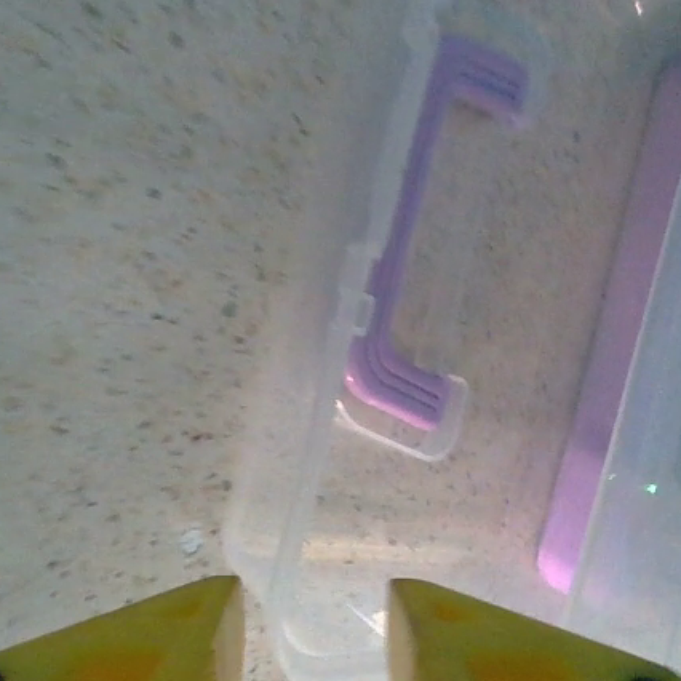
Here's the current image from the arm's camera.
With depth held fixed, what translation aligns the gripper with the purple handle at (473, 75)? right by 2.2 in, up by 2.8 in
Forward distance along the gripper's pointing direction, fingertips to the purple handle at (473, 75)? 6.9 in
